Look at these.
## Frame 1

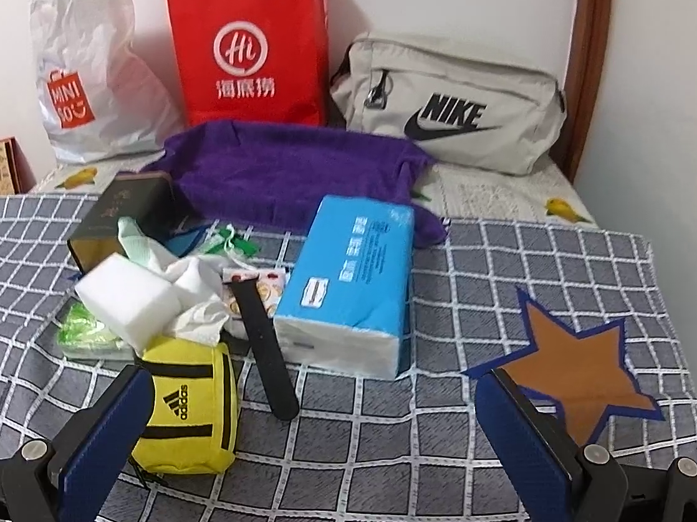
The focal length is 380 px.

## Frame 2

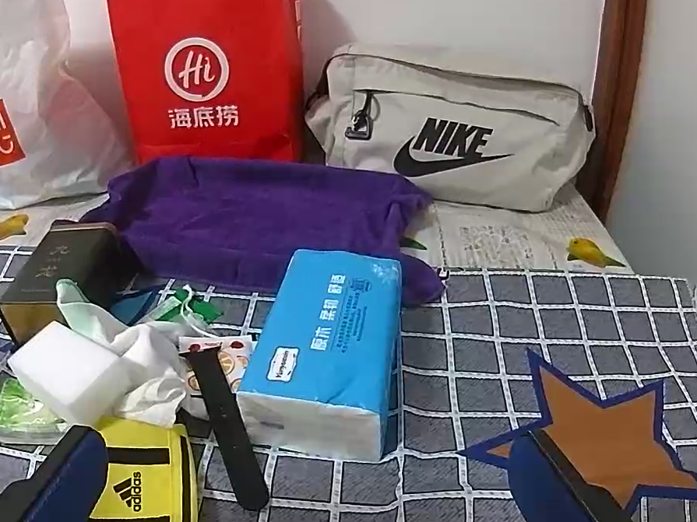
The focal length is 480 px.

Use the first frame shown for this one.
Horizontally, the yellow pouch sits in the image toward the left.
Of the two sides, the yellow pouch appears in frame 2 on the left.
